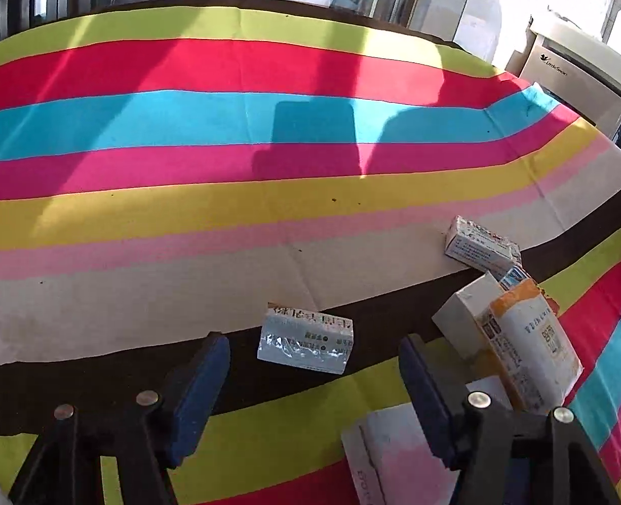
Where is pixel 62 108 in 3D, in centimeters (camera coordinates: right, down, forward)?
(-22.1, -13.0, 19.1)

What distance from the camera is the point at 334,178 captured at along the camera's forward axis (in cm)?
28.1

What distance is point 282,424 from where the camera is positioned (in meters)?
0.14

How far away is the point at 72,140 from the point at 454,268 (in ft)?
1.12

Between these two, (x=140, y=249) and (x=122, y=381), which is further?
(x=140, y=249)

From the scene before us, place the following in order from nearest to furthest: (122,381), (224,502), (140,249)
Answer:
1. (224,502)
2. (122,381)
3. (140,249)

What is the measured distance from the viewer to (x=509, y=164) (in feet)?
1.21

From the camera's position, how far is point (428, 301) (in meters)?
0.21

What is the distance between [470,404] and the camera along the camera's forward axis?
2.56 inches

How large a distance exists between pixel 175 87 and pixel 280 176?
13.6 cm

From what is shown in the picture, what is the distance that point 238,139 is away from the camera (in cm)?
26.4

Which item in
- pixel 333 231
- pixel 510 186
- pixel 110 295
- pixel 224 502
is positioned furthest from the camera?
pixel 510 186

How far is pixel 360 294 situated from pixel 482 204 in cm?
21.7

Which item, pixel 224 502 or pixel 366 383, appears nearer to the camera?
pixel 224 502

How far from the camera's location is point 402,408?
0.380 ft

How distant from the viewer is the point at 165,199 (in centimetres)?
21.2

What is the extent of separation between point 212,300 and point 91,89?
23.0cm

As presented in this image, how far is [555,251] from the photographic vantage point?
307 mm

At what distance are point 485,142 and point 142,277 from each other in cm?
44.6

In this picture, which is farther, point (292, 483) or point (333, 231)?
point (333, 231)

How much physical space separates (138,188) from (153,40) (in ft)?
0.54

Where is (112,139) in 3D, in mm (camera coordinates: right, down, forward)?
(-165, -95, 212)

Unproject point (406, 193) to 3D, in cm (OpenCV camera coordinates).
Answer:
(9.5, -5.9, 29.7)
